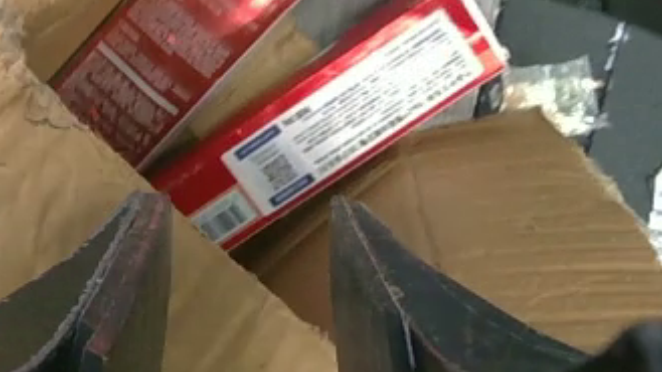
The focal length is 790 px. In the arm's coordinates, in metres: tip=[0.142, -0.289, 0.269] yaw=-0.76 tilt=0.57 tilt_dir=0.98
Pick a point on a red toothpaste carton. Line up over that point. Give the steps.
Red toothpaste carton: pixel (421, 49)
Spot straight below the gripper: (304, 4)
Offset right in the picture ≈ 0.052 m
Offset up in the picture ≈ -0.018 m
Picture right, in the arm's axes = (cos(yaw), sin(yaw)) = (cos(-0.76), sin(-0.76)) = (0.725, -0.689)
Picture up, in the arm's axes = (-sin(yaw), cos(yaw)) = (0.689, 0.725)
Move = offset right · picture right + offset up · picture up = 0.052 · (0.725, -0.689) + (-0.018) · (0.689, 0.725) = (0.025, -0.049) m
New position = tip + move = (0.142, -0.289) + (0.025, -0.049) = (0.167, -0.338) m
Distance to move = √(0.025² + (-0.049)²) = 0.055 m
Already lined up (within 0.02 m)? 0.055 ≥ 0.02, so no
